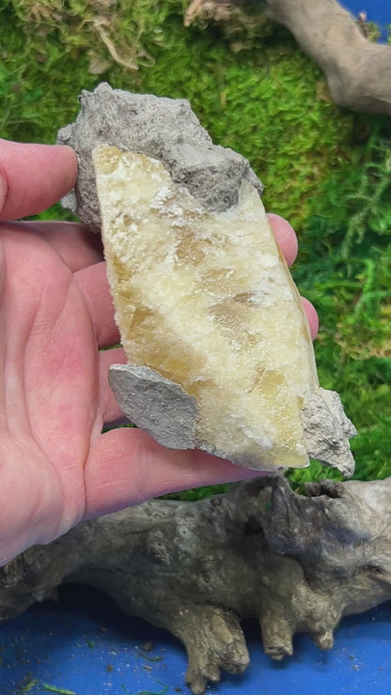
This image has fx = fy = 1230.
Sanity check: how long is the calcite crystal specimen seen at (201, 294) really? Answer: 11.0 centimeters
Give me the depth of the calcite crystal specimen seen at (201, 294). Answer: 32.3 centimeters
